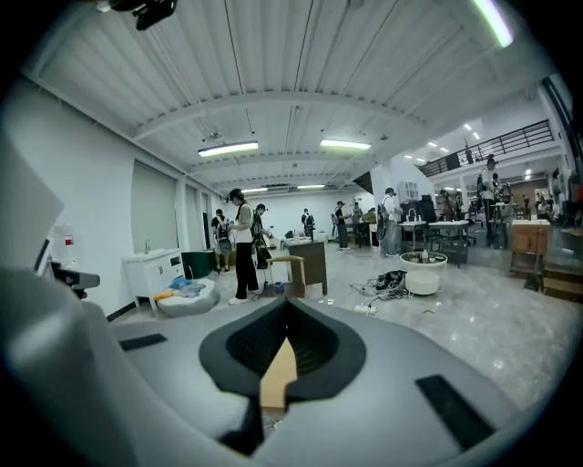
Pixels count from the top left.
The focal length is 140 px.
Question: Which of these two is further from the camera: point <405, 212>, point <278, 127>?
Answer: Point <405, 212>

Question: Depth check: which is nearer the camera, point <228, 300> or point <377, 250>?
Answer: Point <228, 300>

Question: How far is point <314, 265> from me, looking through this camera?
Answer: About 5.8 feet

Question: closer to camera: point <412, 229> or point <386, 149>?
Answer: Point <412, 229>

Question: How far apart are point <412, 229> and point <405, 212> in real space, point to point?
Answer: About 2.2 feet

